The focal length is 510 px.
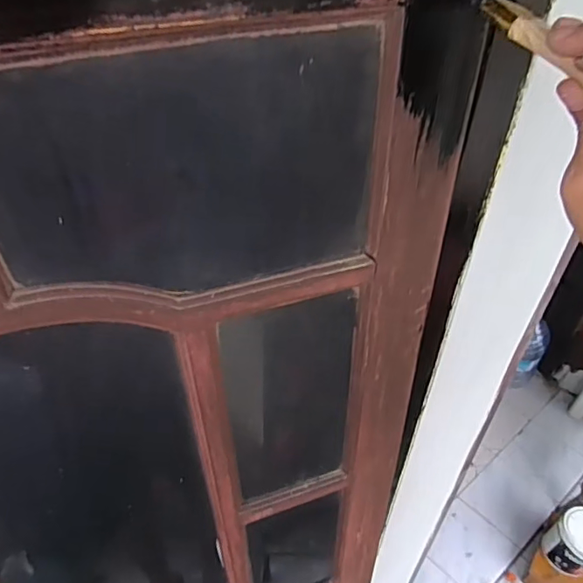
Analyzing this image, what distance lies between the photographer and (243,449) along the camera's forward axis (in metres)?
2.03

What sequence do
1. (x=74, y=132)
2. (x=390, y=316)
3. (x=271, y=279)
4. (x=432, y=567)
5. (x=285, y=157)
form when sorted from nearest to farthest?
(x=74, y=132), (x=285, y=157), (x=271, y=279), (x=390, y=316), (x=432, y=567)

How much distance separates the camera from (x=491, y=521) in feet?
6.52

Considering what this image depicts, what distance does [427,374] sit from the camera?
1.965 ft

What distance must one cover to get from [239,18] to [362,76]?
9.5 centimetres

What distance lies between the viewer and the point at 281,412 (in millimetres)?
2021

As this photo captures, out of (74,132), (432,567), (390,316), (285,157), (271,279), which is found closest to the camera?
(74,132)

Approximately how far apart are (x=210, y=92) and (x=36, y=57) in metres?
0.09

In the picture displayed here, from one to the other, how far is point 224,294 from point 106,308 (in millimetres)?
87

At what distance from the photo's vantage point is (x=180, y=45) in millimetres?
298

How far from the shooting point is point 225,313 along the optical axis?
39.9 centimetres

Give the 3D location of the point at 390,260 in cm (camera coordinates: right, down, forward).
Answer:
(8.1, -2.5, 43.4)

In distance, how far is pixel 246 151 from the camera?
1.127ft

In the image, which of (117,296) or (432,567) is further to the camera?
(432,567)

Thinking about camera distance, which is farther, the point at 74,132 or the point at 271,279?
the point at 271,279

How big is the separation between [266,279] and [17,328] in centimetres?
18.0

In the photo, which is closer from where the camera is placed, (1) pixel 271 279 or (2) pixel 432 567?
(1) pixel 271 279

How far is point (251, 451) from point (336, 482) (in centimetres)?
151.2

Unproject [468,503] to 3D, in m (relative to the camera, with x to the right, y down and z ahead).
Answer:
(0.721, 0.866, 2.050)

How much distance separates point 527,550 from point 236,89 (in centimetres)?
212.2

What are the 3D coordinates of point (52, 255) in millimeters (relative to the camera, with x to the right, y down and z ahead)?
(-158, -23, 336)

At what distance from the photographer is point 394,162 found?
38.1cm

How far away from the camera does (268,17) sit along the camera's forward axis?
0.30m
